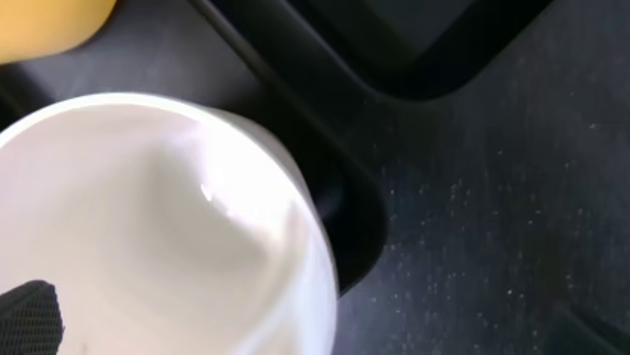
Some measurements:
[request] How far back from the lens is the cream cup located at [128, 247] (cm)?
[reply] 15.1
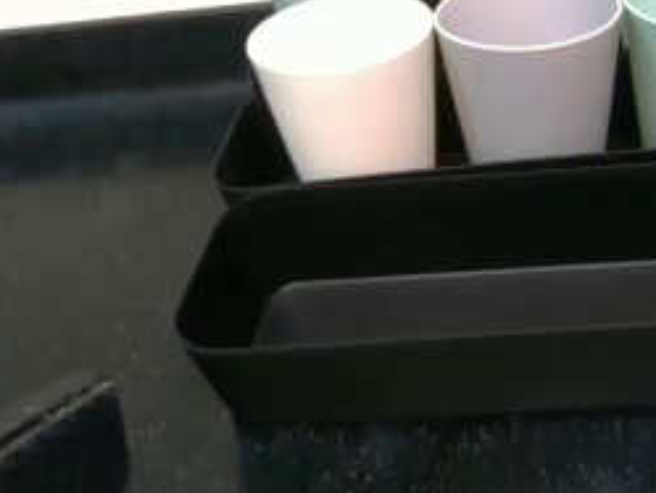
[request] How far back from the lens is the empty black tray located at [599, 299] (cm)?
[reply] 31.7
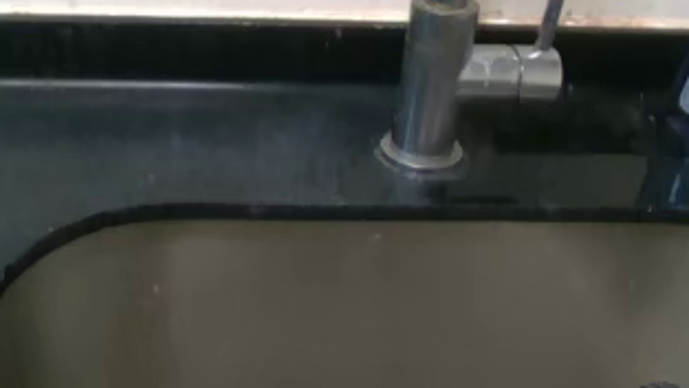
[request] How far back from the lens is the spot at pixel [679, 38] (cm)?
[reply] 51.5
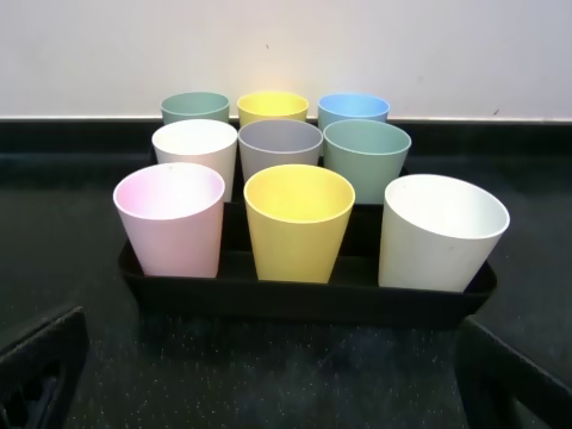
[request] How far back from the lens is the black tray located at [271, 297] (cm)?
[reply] 27.2
